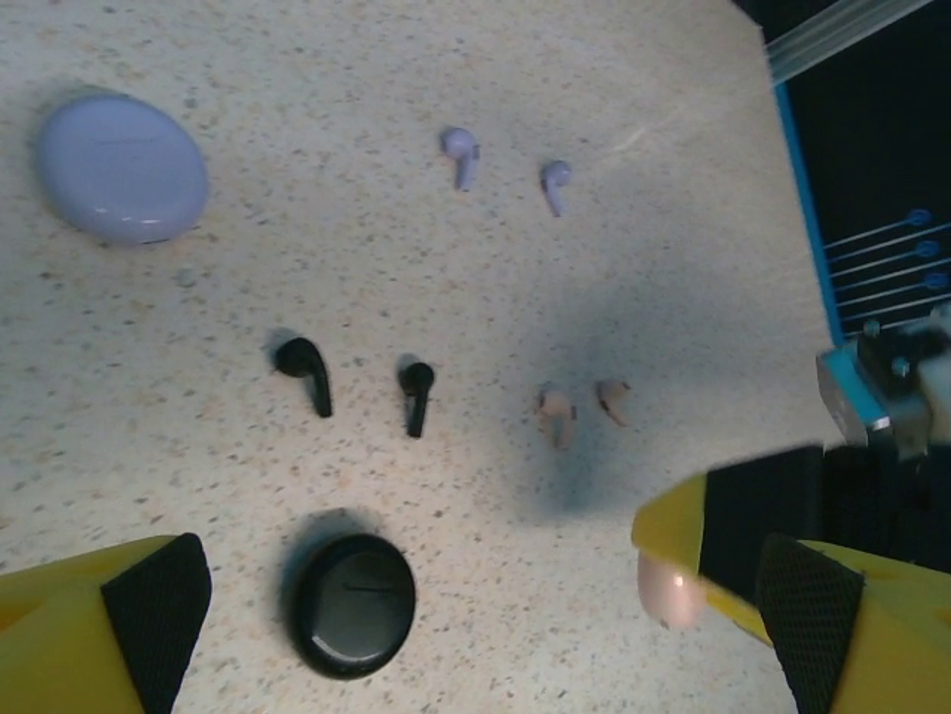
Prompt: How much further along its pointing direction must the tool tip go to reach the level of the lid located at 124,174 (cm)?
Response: 11.7 centimetres ahead.

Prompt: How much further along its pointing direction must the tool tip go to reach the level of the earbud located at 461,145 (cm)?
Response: 24.6 centimetres ahead.

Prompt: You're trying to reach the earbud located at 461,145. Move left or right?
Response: Left, that's it.

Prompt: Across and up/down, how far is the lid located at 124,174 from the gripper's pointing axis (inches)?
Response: In the gripper's own frame, pointing the fingers straight at the lid located at 124,174 calls for a shift of 4.5 inches to the left and 1.6 inches up.

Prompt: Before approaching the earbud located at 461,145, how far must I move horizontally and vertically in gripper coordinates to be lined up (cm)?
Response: You'd move 1.3 centimetres to the left and 3.4 centimetres up.

